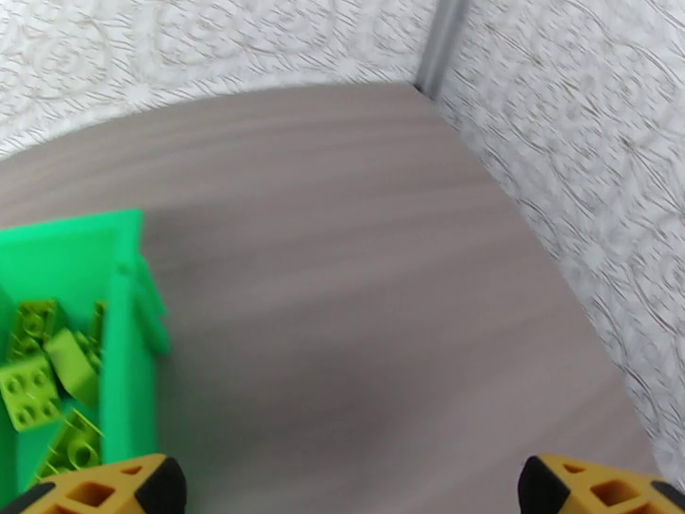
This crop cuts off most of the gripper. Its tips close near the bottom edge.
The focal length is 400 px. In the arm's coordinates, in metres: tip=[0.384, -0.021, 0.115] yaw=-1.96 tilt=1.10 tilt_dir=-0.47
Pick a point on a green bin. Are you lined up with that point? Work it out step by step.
Green bin: at (76, 262)
Spot straight below the gripper: (336, 510)
Gap right in the picture: about -0.141 m
Gap up in the picture: about 0.093 m
Picture right, in the arm's axes = (cos(yaw), sin(yaw)) = (cos(-1.96), sin(-1.96)) = (-0.379, -0.925)
Picture up, in the arm's axes = (-sin(yaw), cos(yaw)) = (0.925, -0.379)
Move = gap right * picture right + gap up * picture up = -0.141 * (-0.379, -0.925) + 0.093 * (0.925, -0.379) = (0.139, 0.095) m
Goal = tip + move = (0.384, -0.021) + (0.139, 0.095) = (0.523, 0.074) m
Distance to move = sqrt(0.139^2 + 0.095^2) = 0.168 m
Lined up (within 0.02 m)? 0.168 >= 0.02, so no
